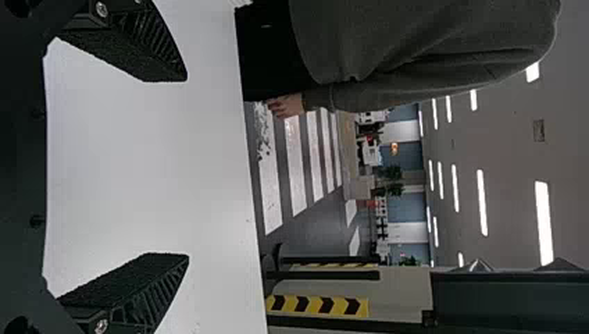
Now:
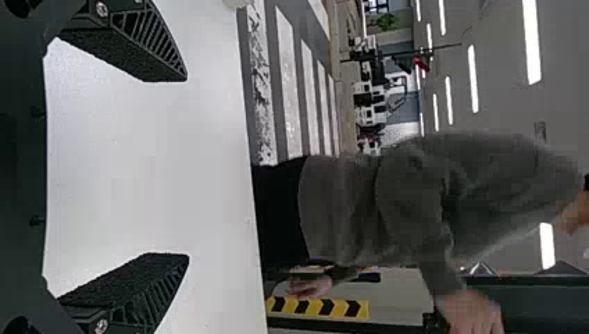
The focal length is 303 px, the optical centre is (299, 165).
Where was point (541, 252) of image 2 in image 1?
[539, 253]
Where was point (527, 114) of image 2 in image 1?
[525, 112]
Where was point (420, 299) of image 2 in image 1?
[419, 297]
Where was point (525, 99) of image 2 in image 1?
[524, 97]
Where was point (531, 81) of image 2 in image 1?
[529, 79]
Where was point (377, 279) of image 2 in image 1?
[376, 277]
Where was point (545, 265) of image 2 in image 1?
[543, 262]
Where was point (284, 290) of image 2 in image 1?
[284, 288]
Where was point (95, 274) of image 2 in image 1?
[95, 274]
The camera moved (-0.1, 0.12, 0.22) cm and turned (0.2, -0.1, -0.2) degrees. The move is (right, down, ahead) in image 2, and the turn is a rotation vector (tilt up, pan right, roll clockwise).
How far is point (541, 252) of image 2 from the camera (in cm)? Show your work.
Same point in image 1: (539, 253)
Lens distortion: small
Corrected for the turn = (539, 253) rotated by (-0.2, 0.1, 0.2) degrees = (540, 255)
Parallax in y = 255 − 252 = 3 px, too small to triangulate
Depth ≈ 359.7 cm
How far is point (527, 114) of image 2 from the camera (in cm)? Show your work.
Same point in image 1: (525, 112)
Lens distortion: small
Corrected for the turn = (525, 112) rotated by (-0.2, 0.1, 0.2) degrees = (526, 114)
Parallax in x = 526 − 527 = -1 px, too small to triangulate
Depth ≈ 369.1 cm
